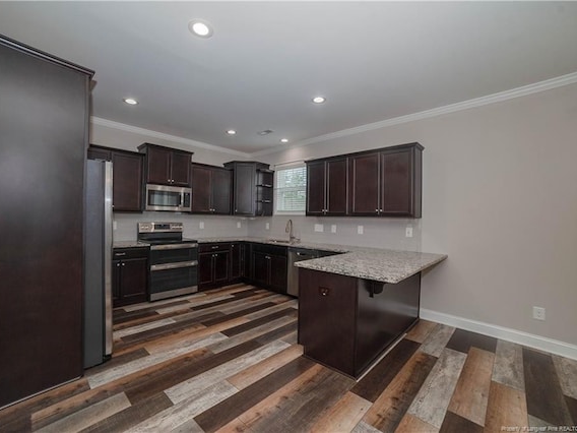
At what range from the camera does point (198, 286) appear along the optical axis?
4455mm

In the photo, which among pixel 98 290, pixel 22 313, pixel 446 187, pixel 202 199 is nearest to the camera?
pixel 22 313

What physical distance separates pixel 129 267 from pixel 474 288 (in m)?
4.55

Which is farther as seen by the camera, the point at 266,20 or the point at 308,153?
the point at 308,153

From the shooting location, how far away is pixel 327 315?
2377 mm

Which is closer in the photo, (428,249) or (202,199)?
(428,249)

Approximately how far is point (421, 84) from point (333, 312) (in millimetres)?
2520

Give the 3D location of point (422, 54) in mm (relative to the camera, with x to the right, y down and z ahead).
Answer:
(1158, -1404, 2287)

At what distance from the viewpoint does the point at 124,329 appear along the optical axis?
9.68 ft

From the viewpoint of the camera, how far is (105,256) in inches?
89.1

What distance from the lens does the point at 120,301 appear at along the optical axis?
3.65m

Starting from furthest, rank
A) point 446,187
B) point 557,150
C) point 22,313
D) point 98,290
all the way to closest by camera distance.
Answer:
1. point 446,187
2. point 557,150
3. point 98,290
4. point 22,313

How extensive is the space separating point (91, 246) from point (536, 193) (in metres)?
4.33

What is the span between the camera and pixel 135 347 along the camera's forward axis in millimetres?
2582

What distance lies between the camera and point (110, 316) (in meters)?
2.33

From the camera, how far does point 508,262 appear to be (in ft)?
9.66

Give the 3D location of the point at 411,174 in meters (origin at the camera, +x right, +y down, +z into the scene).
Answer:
(1.57, -0.53, 3.35)

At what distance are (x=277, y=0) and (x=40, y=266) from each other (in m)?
2.48

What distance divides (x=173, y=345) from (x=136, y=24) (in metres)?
2.84

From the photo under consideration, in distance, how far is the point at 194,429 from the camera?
1.62 m

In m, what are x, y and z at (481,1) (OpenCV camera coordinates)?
(1.26, -1.41, 1.74)

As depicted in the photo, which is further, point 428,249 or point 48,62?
point 428,249

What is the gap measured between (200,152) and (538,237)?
17.3 ft
